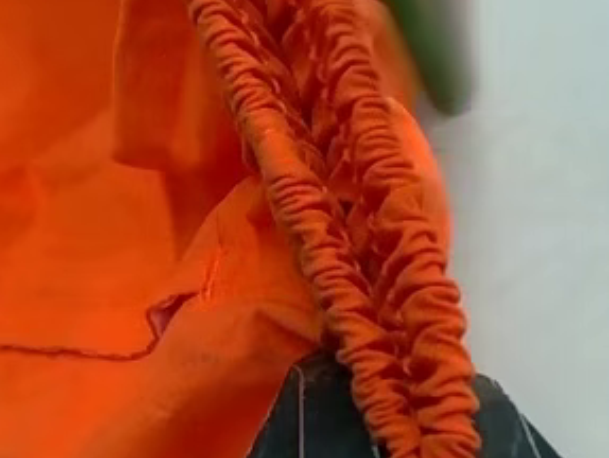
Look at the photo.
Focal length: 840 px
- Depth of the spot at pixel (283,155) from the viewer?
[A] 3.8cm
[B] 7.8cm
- B
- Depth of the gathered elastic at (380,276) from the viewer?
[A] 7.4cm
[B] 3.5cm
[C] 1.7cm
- A
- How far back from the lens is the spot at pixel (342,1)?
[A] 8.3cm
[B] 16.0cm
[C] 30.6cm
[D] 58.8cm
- A
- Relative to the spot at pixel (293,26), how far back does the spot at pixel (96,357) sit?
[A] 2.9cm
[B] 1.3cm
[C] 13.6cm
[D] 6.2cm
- D
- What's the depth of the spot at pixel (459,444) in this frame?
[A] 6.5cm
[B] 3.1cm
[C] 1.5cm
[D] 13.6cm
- A
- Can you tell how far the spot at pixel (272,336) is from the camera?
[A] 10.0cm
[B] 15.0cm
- A
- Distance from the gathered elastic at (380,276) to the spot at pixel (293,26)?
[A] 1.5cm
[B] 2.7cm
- B
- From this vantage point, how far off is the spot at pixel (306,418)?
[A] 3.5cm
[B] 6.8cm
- B
